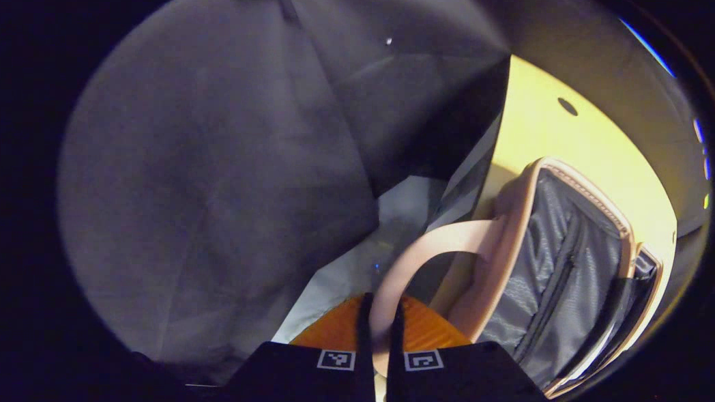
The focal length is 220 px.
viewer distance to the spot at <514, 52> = 0.296 m
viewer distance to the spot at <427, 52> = 0.347 m
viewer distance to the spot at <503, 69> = 0.363 m
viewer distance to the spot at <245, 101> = 0.237 m
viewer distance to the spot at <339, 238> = 0.692 m
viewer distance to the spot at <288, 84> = 0.261 m
